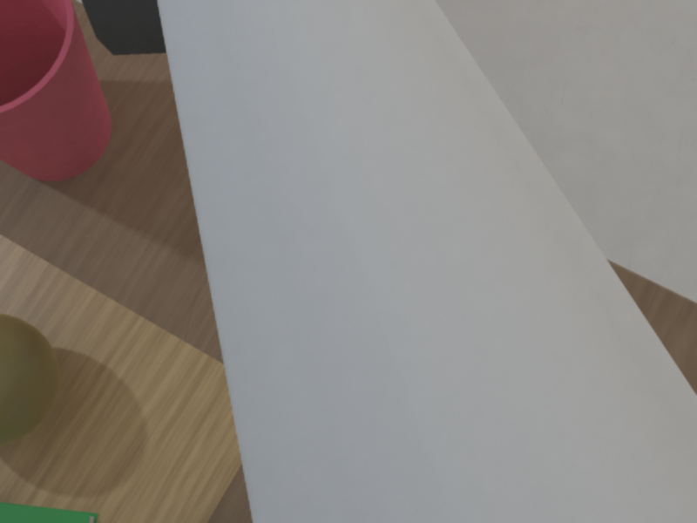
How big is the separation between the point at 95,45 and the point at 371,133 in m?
0.400

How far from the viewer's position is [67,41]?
1.274 feet

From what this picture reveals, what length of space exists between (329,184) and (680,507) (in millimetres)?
79

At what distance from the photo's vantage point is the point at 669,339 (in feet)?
1.526

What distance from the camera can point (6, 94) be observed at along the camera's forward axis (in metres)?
0.491

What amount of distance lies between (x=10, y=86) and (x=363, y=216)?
40.6 centimetres

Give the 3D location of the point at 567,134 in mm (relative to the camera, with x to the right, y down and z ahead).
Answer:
(356, -206, 1387)

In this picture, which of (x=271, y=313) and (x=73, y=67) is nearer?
(x=271, y=313)

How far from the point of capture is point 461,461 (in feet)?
0.368

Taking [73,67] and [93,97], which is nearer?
[73,67]

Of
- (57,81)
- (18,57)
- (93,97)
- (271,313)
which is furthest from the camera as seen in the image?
(18,57)

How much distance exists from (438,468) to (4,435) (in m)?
0.351

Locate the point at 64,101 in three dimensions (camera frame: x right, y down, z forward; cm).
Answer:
(-13.6, -7.7, 41.0)

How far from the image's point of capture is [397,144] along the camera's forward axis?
0.158 m

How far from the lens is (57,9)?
1.411ft

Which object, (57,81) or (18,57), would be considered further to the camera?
(18,57)

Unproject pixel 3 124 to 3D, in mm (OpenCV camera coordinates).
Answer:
(-158, -63, 391)

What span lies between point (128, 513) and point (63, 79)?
0.724 feet

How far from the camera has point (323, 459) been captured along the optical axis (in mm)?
124

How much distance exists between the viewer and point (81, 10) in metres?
0.520

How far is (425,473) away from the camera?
113 mm

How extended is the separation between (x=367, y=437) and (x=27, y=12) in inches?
15.65

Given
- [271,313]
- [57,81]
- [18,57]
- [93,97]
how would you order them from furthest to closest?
[18,57]
[93,97]
[57,81]
[271,313]
